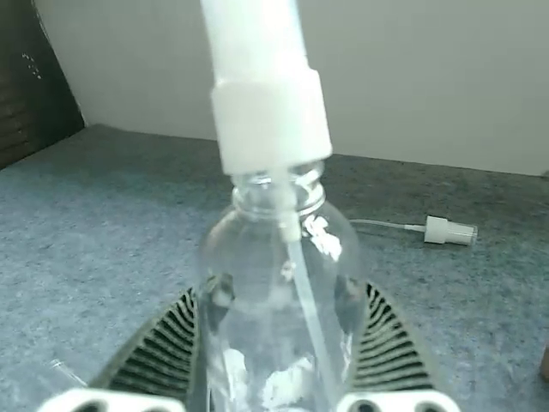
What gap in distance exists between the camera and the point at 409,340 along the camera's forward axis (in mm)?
92

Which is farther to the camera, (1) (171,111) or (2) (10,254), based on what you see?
(1) (171,111)

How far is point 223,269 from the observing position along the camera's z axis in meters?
0.092

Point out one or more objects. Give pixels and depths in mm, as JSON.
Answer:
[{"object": "bottle", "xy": [274, 267], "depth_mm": 87}]

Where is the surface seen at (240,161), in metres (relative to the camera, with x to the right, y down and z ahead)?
(-0.009, -0.009, 0.081)

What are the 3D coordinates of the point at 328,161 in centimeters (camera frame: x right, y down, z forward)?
(5.6, -5.7, 49.4)

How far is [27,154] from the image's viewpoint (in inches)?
25.44

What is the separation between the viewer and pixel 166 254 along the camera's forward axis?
0.384m

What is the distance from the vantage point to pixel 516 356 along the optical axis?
24.9 centimetres

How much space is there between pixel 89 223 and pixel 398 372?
445mm

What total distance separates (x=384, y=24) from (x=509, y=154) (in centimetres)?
19.0

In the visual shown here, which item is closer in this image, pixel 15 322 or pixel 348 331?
pixel 348 331

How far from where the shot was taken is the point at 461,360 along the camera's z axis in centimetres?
25.3

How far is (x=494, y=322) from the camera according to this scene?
273 millimetres

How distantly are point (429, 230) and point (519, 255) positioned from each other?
0.073m

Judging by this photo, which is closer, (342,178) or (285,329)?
(285,329)

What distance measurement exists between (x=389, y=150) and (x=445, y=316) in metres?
0.241

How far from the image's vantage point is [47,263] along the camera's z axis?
0.398 m
